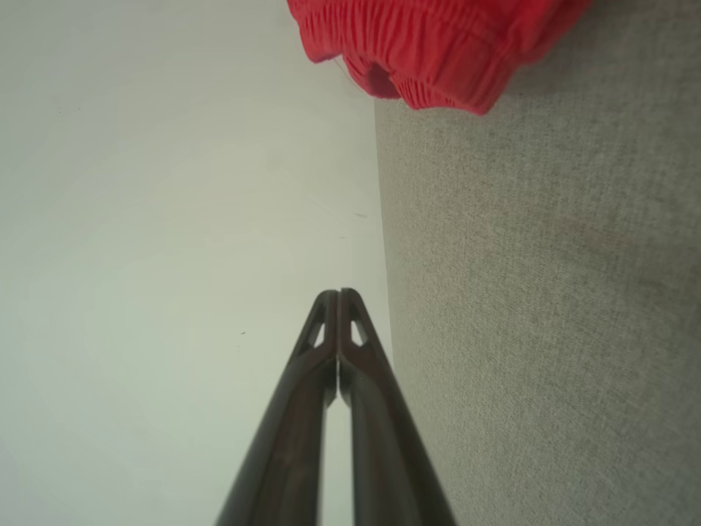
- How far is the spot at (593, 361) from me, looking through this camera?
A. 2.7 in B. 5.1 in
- B
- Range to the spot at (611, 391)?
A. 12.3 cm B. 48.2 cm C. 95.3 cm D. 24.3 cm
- A
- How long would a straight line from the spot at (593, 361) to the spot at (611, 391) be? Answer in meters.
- 0.012 m
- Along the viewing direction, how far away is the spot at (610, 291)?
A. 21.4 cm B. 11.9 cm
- B
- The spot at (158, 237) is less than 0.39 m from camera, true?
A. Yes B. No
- B
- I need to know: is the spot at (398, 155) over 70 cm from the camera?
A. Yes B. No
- B
